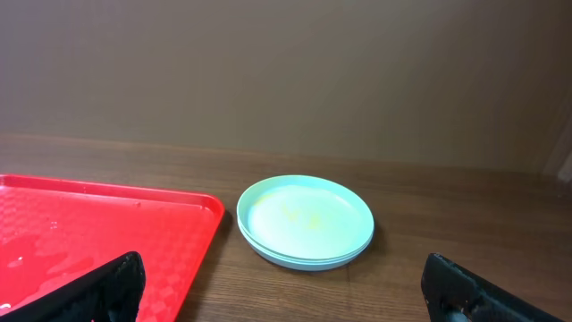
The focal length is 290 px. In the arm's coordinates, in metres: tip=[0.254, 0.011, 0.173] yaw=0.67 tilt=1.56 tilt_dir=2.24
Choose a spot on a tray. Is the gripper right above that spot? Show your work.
Tray: pixel (89, 223)
Spot straight below the gripper: below the picture
Error right in the picture ≈ -0.253 m
Error up in the picture ≈ 0.244 m
Picture right, in the arm's axes = (cos(yaw), sin(yaw)) = (cos(0.67), sin(0.67)) = (0.784, 0.621)
Picture up, in the arm's axes = (-sin(yaw), cos(yaw)) = (-0.621, 0.784)
Move = error right × picture right + error up × picture up = -0.253 × (0.784, 0.621) + 0.244 × (-0.621, 0.784) = (-0.350, 0.034) m
Goal = tip + move = (0.254, 0.011) + (-0.350, 0.034) = (-0.096, 0.045) m
Length of the move = √((-0.350)² + 0.034²) = 0.352 m
Lined up (within 0.02 m)? 0.352 ≥ 0.02, so no
